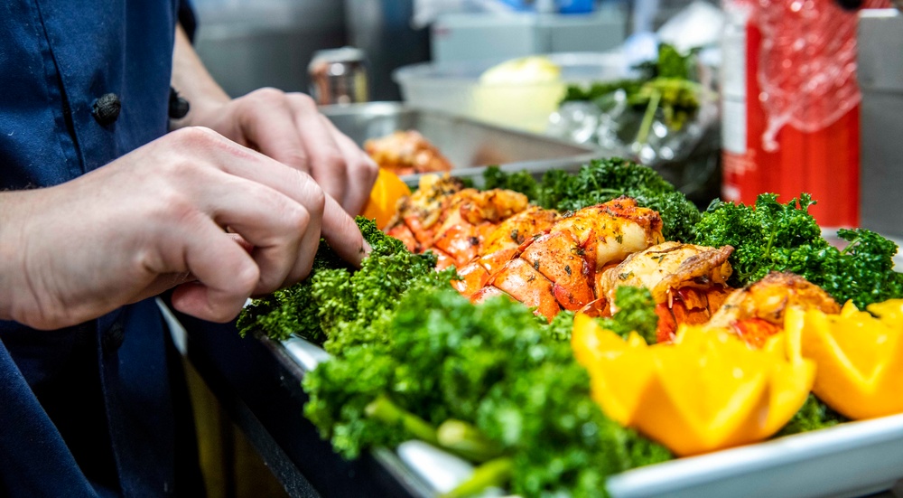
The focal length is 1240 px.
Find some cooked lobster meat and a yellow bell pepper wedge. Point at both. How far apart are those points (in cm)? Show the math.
Cooked lobster meat: pixel (563, 257), depth ≈ 62.7 cm
Yellow bell pepper wedge: pixel (693, 384), depth ≈ 51.4 cm
Difference in the image plane ≈ 6.8 cm
Depth difference = 62.7 - 51.4 = 11.3 cm
Total distance = √(difference in the image plane² + depth difference²) = √(6.8² + 11.3²) = 13.2 cm
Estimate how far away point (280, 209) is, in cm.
56.4
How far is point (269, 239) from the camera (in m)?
0.569
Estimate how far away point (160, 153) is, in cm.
56.2
